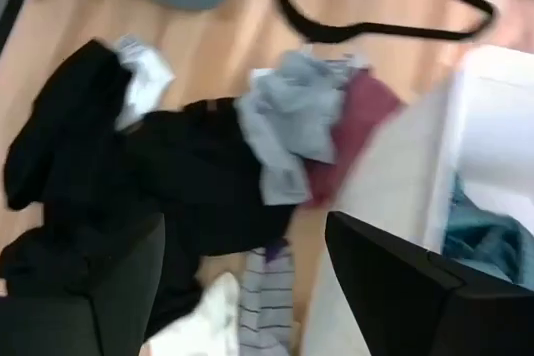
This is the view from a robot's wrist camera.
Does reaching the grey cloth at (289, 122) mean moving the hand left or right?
right

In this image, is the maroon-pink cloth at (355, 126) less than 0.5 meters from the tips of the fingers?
Yes

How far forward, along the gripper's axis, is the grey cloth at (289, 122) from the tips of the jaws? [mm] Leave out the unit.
250

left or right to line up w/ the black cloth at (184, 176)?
left

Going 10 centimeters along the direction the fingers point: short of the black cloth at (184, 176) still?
Yes

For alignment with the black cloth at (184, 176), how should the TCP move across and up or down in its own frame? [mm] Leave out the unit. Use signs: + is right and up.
[-51, -63]

